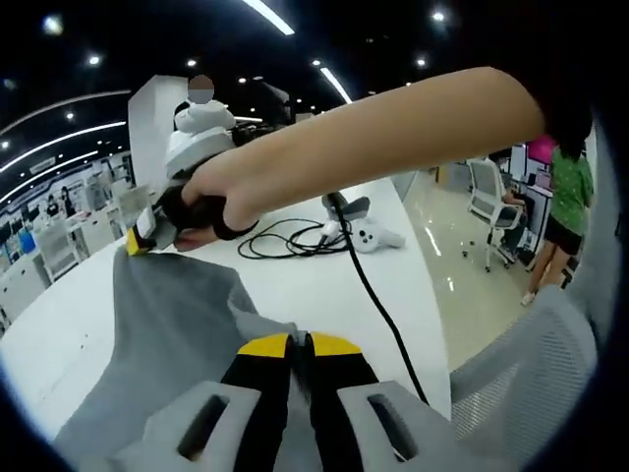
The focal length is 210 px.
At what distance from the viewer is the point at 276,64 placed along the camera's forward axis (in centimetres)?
295.6

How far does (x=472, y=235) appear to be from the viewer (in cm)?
219.9

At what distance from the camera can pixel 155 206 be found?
0.153m

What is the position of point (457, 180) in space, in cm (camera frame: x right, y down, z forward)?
(377.3, -148.0, 410.9)

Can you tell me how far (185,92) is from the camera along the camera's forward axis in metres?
2.351

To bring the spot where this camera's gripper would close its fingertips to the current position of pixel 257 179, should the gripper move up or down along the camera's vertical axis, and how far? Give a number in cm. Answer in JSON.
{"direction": "up", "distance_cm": 8.9}

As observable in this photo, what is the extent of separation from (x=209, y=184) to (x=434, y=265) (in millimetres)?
2146

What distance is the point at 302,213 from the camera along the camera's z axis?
779mm

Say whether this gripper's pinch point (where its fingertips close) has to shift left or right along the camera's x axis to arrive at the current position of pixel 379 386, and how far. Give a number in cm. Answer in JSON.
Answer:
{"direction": "right", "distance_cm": 2.8}

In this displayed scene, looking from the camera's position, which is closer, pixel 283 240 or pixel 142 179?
pixel 283 240

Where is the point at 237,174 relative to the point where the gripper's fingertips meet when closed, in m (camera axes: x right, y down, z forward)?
(-0.046, -0.094, 0.008)

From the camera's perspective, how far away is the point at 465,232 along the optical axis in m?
2.295

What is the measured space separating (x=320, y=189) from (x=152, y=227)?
0.154 meters

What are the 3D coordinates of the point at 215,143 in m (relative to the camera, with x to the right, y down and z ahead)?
(-0.080, -0.083, 0.154)

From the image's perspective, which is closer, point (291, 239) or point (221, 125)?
point (221, 125)

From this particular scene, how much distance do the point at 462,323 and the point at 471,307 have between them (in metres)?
0.210

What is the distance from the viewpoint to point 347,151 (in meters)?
0.103

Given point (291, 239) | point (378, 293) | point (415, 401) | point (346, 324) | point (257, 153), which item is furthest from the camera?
point (291, 239)

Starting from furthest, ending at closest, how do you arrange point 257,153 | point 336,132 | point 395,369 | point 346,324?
point 346,324 → point 395,369 → point 257,153 → point 336,132

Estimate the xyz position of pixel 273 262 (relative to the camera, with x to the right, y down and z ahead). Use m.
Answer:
(-0.079, 0.053, 0.476)

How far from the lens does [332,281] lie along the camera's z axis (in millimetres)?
400

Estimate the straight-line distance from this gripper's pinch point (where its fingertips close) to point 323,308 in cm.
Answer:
22.2

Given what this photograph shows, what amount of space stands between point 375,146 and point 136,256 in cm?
25.3

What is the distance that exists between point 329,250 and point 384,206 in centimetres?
44.1

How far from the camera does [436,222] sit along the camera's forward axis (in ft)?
8.715

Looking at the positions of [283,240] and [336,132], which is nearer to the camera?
[336,132]

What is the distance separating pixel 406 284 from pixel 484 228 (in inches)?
125.36
